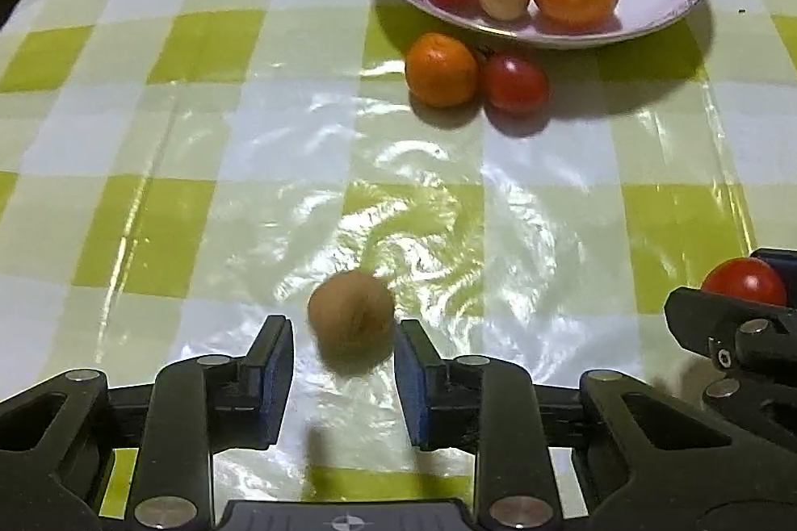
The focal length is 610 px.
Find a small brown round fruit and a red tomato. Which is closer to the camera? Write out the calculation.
Small brown round fruit: pixel (350, 317), depth ≈ 19.0 cm
Red tomato: pixel (514, 83), depth ≈ 24.1 cm
Comparison: 19.0 < 24.1
Closer to the camera: small brown round fruit
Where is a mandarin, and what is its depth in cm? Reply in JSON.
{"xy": [440, 70], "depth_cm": 24.8}
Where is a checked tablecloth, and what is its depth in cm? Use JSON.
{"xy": [106, 133], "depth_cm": 28.6}
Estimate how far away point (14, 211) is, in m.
0.27
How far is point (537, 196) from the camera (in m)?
0.23
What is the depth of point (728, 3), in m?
0.27
